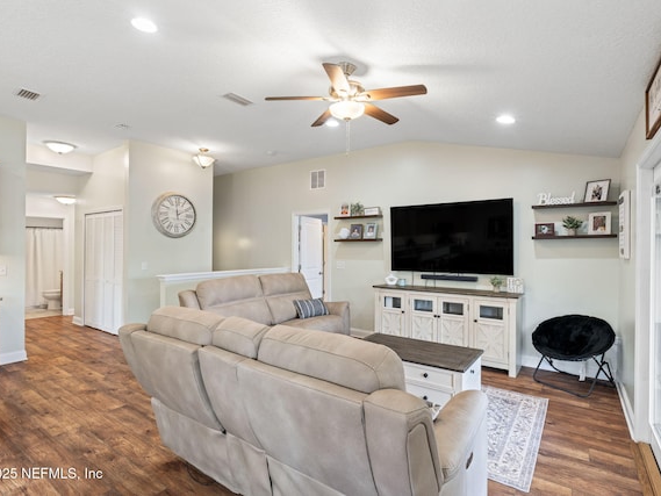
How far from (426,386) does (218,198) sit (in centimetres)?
618

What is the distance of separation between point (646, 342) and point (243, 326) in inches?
110

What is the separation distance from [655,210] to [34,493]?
434 centimetres

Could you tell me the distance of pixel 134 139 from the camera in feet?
17.4

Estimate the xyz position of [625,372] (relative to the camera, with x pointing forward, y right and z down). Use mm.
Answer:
(3236, 2699, 1136)

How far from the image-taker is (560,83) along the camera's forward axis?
2.40 m

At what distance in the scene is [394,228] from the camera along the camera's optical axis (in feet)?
17.5

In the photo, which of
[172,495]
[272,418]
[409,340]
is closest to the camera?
[272,418]

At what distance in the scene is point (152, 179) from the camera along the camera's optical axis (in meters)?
5.58

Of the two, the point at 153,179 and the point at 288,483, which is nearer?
the point at 288,483

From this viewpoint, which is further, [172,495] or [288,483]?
[172,495]

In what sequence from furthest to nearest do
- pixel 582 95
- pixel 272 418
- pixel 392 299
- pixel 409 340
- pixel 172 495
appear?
pixel 392 299 → pixel 409 340 → pixel 582 95 → pixel 172 495 → pixel 272 418

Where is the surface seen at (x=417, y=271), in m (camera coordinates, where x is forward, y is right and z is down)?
(5.11, 1.23, 0.33)

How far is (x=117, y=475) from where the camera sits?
2.32 meters

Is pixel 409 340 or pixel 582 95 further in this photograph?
pixel 409 340

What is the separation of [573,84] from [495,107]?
30.9 inches

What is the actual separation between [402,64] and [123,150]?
4578 millimetres

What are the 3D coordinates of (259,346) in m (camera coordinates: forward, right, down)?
(1.74, -0.33, 0.46)

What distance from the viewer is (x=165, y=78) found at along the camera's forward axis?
327 centimetres

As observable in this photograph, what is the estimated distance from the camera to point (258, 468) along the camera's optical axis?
5.89ft

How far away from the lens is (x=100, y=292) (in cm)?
612

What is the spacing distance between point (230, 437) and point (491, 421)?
217 cm

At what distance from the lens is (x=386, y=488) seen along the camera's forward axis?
1.25m
